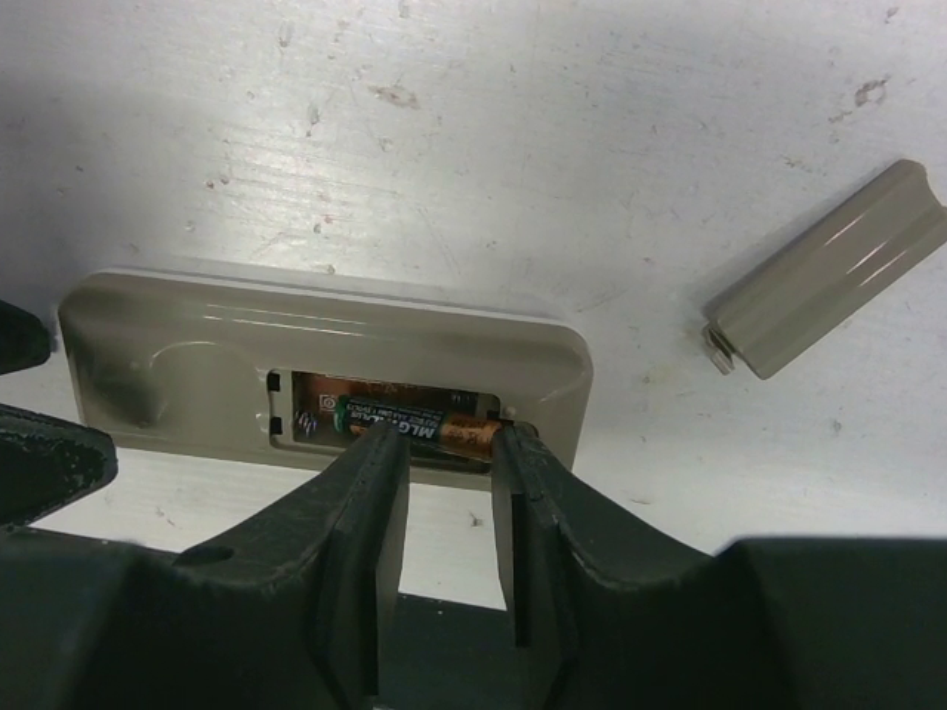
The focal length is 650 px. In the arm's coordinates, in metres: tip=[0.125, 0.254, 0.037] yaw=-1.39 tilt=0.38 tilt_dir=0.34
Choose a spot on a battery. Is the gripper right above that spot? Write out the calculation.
Battery: at (418, 431)
Going straight down, the gripper lands at: (449, 421)
Offset right in the image ≈ -0.008 m
Offset up in the image ≈ -0.003 m
Image right, in the arm's axes = (cos(yaw), sin(yaw)) = (cos(-1.39), sin(-1.39)) = (0.180, -0.984)
Image up, in the arm's axes = (-sin(yaw), cos(yaw)) = (0.984, 0.180)
Move = offset right · image right + offset up · image up = -0.008 · (0.180, -0.984) + (-0.003) · (0.984, 0.180) = (-0.004, 0.007) m
New position = tip + move = (0.125, 0.254) + (-0.004, 0.007) = (0.121, 0.261) m
Length of the move = √((-0.004)² + 0.007²) = 0.008 m
Lined up (within 0.02 m)? 0.008 < 0.02, so yes
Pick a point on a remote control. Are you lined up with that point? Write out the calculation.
Remote control: at (327, 340)
Going straight down, the gripper lands at: (449, 421)
Offset right in the image ≈ -0.028 m
Offset up in the image ≈ 0.018 m
Image right, in the arm's axes = (cos(yaw), sin(yaw)) = (cos(-1.39), sin(-1.39)) = (0.180, -0.984)
Image up, in the arm's axes = (-sin(yaw), cos(yaw)) = (0.984, 0.180)
Move = offset right · image right + offset up · image up = -0.028 · (0.180, -0.984) + 0.018 · (0.984, 0.180) = (0.013, 0.031) m
New position = tip + move = (0.125, 0.254) + (0.013, 0.031) = (0.138, 0.285) m
Length of the move = √(0.013² + 0.031²) = 0.034 m
Lined up (within 0.02 m)? 0.034 ≥ 0.02, so no
